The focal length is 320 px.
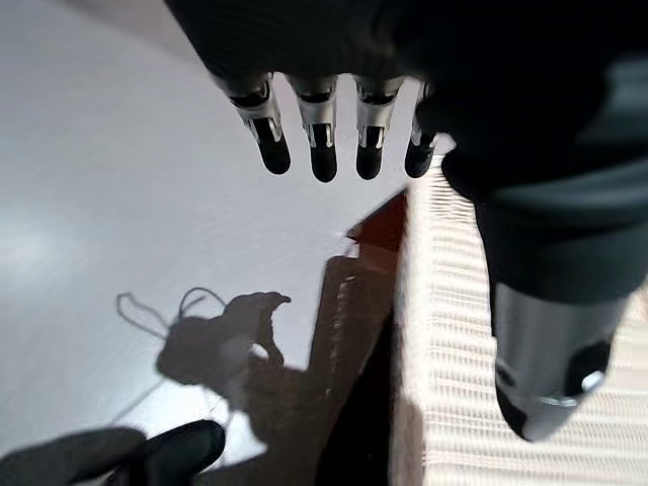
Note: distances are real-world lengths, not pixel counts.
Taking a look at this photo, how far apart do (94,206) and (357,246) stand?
1.474 feet

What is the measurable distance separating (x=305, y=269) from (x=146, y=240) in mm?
263

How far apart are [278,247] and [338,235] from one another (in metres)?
0.12

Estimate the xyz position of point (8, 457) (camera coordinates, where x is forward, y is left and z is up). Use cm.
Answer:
(38.1, 39.8, -24.1)

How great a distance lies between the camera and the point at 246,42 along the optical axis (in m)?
0.07

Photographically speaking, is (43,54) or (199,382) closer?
(199,382)

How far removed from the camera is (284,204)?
605 millimetres

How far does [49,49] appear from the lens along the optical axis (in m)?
0.56

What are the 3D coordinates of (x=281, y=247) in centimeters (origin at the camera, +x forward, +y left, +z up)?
(57.6, 9.0, 2.5)

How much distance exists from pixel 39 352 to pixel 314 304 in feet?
1.28

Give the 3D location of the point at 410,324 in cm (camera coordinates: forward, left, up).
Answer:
(23.2, -5.8, -4.6)

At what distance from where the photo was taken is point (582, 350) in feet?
0.24

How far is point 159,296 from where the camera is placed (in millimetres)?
493

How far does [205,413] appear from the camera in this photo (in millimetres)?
466

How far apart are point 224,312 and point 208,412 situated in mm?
147

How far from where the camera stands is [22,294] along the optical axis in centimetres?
44.0

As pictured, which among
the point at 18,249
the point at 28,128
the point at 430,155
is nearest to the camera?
the point at 430,155

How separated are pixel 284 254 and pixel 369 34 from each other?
0.52 m

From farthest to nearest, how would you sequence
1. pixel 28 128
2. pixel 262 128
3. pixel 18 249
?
1. pixel 28 128
2. pixel 18 249
3. pixel 262 128

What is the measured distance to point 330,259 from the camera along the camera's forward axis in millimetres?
598

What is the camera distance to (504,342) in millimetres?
83

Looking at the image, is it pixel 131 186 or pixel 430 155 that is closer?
pixel 430 155
